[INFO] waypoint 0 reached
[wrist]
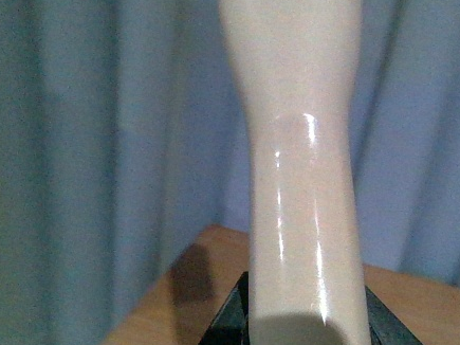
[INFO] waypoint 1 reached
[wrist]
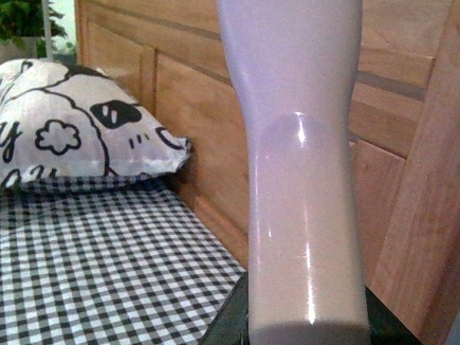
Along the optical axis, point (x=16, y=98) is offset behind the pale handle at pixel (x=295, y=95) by 658 millimetres.
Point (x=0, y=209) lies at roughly 725 millimetres from the camera.
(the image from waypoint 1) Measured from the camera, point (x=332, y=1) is 102 millimetres away.
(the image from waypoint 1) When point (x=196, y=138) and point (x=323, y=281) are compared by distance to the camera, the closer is point (x=323, y=281).
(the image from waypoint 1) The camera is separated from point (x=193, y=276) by 582 millimetres.
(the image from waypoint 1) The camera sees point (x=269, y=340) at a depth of 72 millimetres.
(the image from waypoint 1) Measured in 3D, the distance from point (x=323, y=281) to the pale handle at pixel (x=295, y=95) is 42 millimetres.
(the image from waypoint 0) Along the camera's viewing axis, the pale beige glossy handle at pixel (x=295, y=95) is 92 millimetres out.
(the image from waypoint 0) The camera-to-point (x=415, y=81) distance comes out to 517 millimetres.
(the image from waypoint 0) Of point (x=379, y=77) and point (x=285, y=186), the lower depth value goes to point (x=285, y=186).
